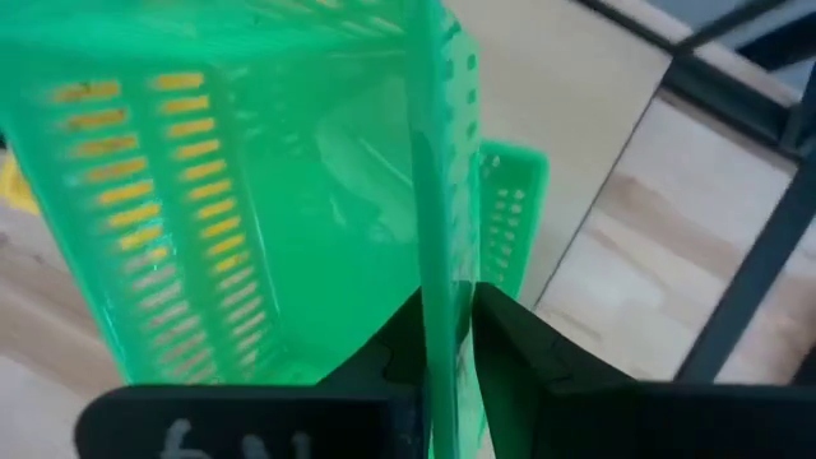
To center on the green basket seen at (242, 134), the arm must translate left.
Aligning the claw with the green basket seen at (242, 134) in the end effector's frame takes 90 mm to the left and 30 mm up.
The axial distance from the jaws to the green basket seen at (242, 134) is 98 mm.
